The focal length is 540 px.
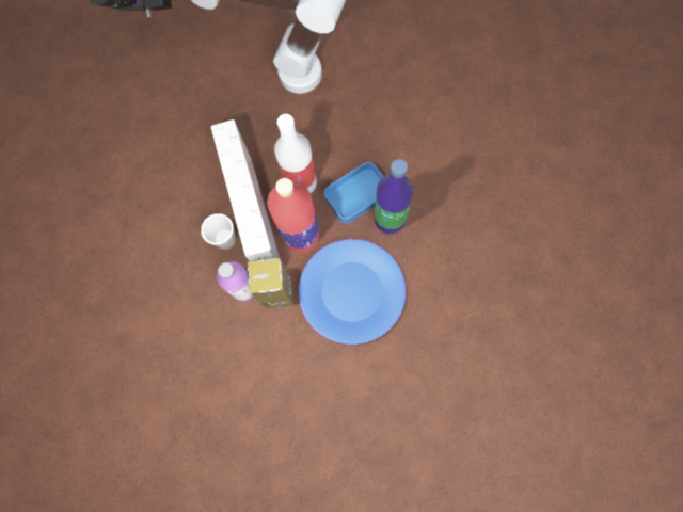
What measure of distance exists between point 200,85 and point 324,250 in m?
0.561

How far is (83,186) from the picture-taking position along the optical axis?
1.340 m

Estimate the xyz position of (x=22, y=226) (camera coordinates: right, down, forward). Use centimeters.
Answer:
(-78.5, -7.2, 131.7)

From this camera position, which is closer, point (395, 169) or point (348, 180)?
point (395, 169)

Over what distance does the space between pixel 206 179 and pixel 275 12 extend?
0.509 metres

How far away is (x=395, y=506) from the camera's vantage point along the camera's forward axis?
1134 mm

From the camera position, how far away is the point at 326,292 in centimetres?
125.0

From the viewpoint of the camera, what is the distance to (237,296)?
3.910 ft

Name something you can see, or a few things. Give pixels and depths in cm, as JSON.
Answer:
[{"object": "box", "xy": [270, 283], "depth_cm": 106.6}, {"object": "bottle", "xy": [294, 216], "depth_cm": 104.5}, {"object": "tray", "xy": [353, 193], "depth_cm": 131.2}]

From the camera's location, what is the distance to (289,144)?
43.07 inches

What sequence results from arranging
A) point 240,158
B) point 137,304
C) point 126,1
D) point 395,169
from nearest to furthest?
point 395,169 → point 240,158 → point 137,304 → point 126,1

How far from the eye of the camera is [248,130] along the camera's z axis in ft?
4.484

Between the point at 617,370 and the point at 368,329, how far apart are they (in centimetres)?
55.2

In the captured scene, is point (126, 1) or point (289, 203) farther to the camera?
point (126, 1)

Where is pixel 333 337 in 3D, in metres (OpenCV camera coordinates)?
(-0.019, 0.183, 1.211)

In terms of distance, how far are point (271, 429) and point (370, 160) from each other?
0.675 m

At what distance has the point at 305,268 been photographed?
125.3 centimetres

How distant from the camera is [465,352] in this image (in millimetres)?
1211
